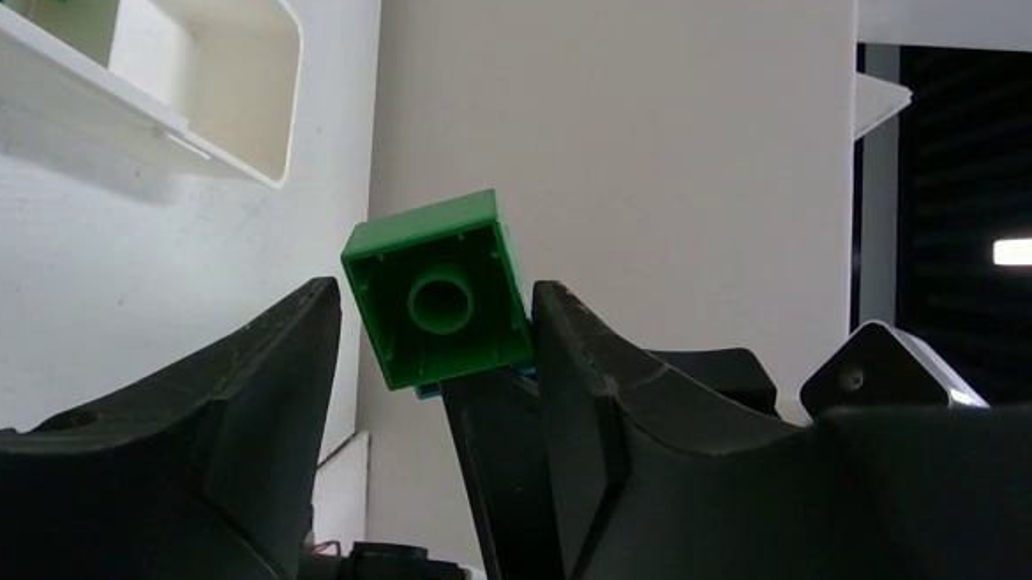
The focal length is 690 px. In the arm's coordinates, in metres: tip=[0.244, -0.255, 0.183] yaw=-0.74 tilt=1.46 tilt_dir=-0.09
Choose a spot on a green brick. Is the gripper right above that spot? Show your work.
Green brick: at (429, 270)
Where the gripper would land: (444, 293)
Gap right in the picture ≈ -0.011 m
Gap up in the picture ≈ 0.009 m
Picture right, in the arm's axes = (cos(yaw), sin(yaw)) = (cos(-0.74), sin(-0.74)) = (0.738, -0.674)
Picture up, in the arm's axes = (-sin(yaw), cos(yaw)) = (0.674, 0.738)
Move = gap right * picture right + gap up * picture up = -0.011 * (0.738, -0.674) + 0.009 * (0.674, 0.738) = (-0.002, 0.014) m
Goal = tip + move = (0.244, -0.255) + (-0.002, 0.014) = (0.242, -0.241) m
Distance to move = sqrt((-0.002)^2 + 0.014^2) = 0.014 m
Lined up (within 0.02 m)? 0.014 < 0.02, so yes
